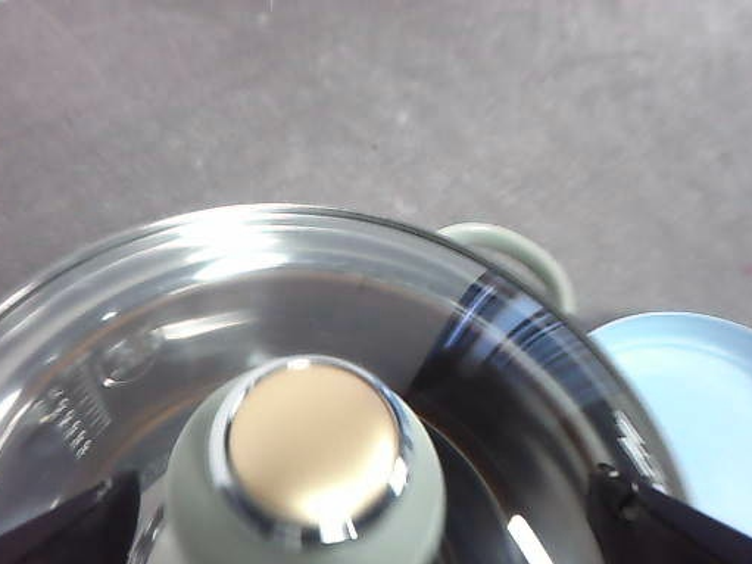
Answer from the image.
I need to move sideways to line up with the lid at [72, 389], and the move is 10 centimetres left.
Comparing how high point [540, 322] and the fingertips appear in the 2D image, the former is higher.
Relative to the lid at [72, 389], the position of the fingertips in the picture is lower.
